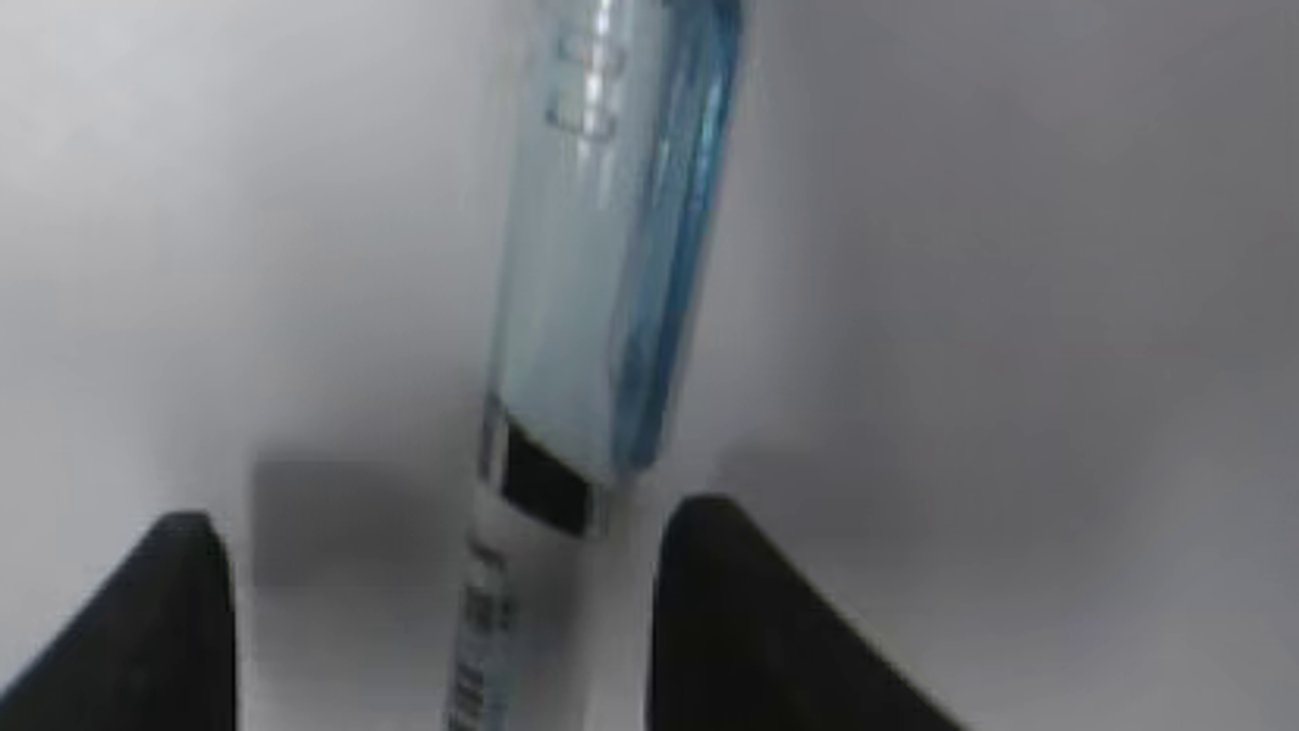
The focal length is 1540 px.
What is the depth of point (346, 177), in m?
0.12
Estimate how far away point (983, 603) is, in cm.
13.2
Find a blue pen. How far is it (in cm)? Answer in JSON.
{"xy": [635, 14], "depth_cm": 10.8}
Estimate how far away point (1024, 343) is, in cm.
12.5
